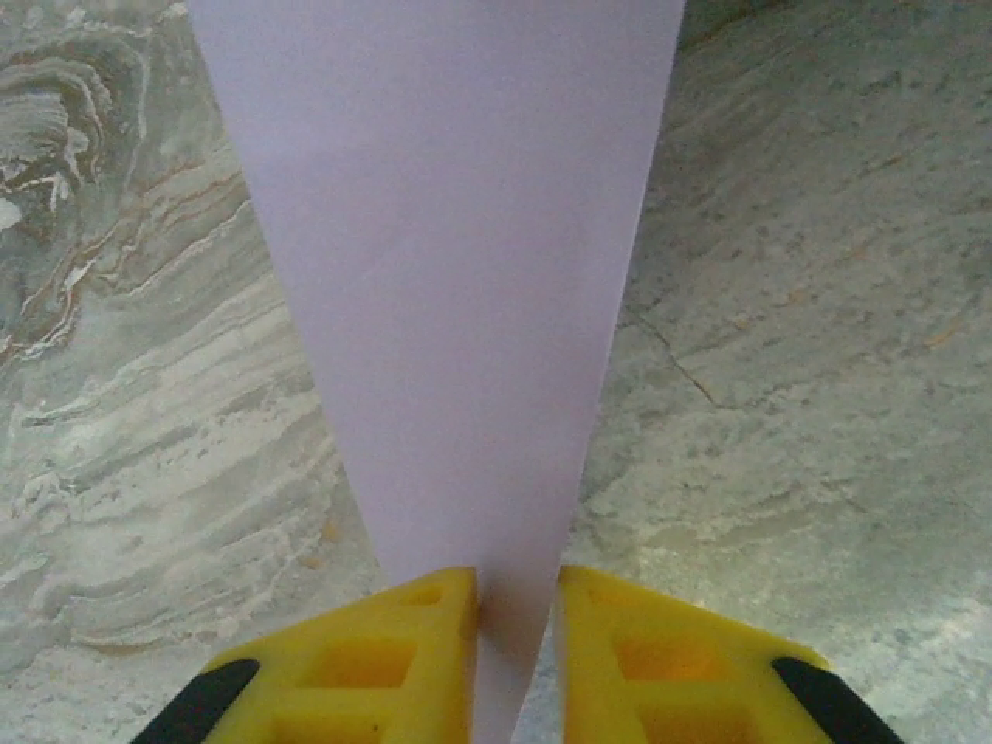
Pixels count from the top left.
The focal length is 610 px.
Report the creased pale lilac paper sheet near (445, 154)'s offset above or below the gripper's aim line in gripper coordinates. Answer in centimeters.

Move 6.0 cm up.

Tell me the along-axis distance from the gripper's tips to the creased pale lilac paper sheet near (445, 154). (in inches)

1.8 in.

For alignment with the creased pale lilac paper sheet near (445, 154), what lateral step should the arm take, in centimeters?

1.2 cm to the left, more or less.

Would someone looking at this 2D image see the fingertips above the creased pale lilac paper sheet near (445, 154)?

No.

